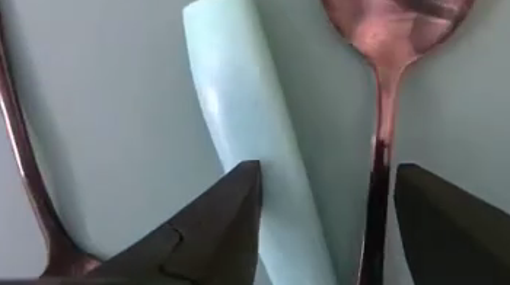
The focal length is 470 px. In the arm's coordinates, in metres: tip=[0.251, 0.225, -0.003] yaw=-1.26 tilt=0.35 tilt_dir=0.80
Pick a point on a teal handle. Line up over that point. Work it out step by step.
Teal handle: pixel (252, 111)
Going straight down, the gripper lands at: (334, 172)
Gap right in the image ~ -0.018 m
Gap up in the image ~ 0.017 m
Image right, in the arm's axes = (cos(yaw), sin(yaw)) = (cos(-1.26), sin(-1.26)) = (0.306, -0.952)
Image up, in the arm's axes = (-sin(yaw), cos(yaw)) = (0.952, 0.306)
Move = gap right * image right + gap up * image up = -0.018 * (0.306, -0.952) + 0.017 * (0.952, 0.306) = (0.011, 0.022) m
Goal = tip + move = (0.251, 0.225) + (0.011, 0.022) = (0.262, 0.247) m
Distance to move = sqrt(0.011**2 + 0.022**2) = 0.025 m
Lined up already (within 0.02 m)? 0.025 >= 0.02, so no
